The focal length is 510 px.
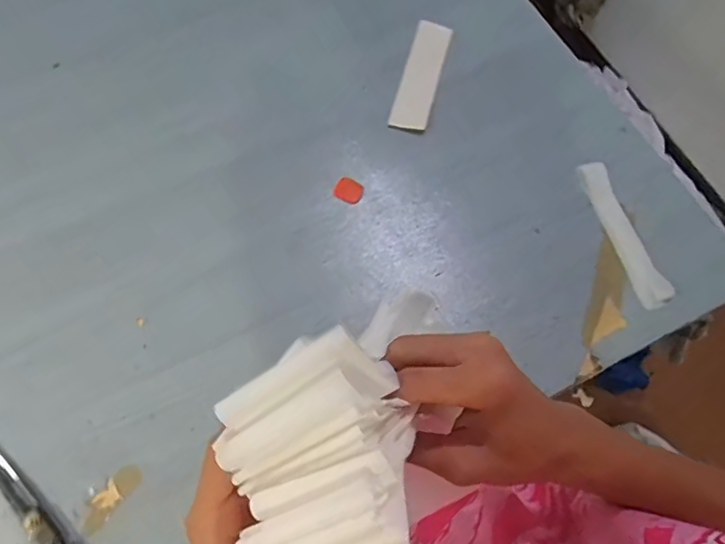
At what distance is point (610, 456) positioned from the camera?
0.990 ft

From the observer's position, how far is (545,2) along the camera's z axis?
6.947 ft

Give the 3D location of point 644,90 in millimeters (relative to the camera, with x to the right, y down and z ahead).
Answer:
(945, -608, 1718)

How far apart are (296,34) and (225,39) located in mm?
145

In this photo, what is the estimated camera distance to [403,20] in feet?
3.226

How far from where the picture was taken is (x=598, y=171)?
82.0 cm

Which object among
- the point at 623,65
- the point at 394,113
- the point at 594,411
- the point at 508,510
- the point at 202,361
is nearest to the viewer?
the point at 508,510

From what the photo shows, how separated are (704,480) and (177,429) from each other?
1.959 feet

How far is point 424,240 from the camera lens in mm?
794

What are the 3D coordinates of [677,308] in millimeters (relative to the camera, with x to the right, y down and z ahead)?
(577, 67, 939)

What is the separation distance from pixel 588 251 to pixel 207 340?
590mm

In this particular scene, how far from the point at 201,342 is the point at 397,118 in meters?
0.489

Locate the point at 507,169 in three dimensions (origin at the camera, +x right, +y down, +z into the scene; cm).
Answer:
(23.0, -16.2, 81.3)

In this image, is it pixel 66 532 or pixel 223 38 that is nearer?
pixel 66 532

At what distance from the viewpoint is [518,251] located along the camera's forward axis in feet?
2.586

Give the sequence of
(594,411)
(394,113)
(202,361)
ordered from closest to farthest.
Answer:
(202,361), (394,113), (594,411)

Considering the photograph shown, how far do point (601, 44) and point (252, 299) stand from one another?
1.646 metres

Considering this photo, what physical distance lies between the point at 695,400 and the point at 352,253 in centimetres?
113.9

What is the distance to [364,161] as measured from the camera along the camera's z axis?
0.852 meters

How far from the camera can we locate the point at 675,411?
54.56 inches

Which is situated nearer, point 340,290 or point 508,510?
point 508,510

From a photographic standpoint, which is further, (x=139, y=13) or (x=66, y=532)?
(x=139, y=13)

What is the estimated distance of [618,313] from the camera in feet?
2.469
